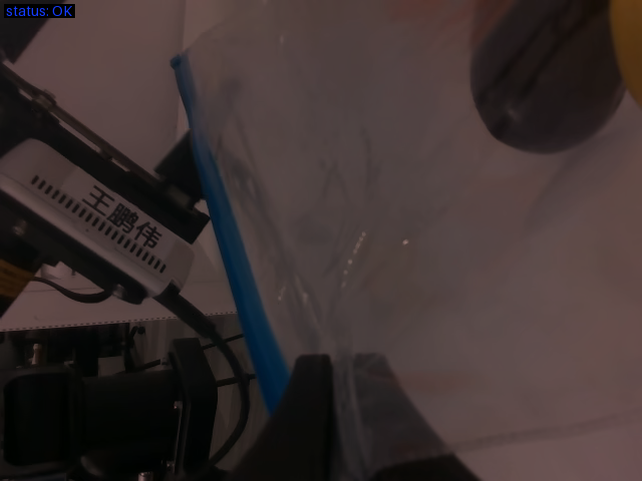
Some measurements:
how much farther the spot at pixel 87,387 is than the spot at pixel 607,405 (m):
0.350
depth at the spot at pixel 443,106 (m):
0.314
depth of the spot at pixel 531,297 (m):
0.264
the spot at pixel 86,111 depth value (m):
0.853
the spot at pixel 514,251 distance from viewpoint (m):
0.272
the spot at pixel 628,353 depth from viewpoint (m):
0.225
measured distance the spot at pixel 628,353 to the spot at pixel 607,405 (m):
0.023
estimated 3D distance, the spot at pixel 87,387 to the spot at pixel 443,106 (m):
0.443
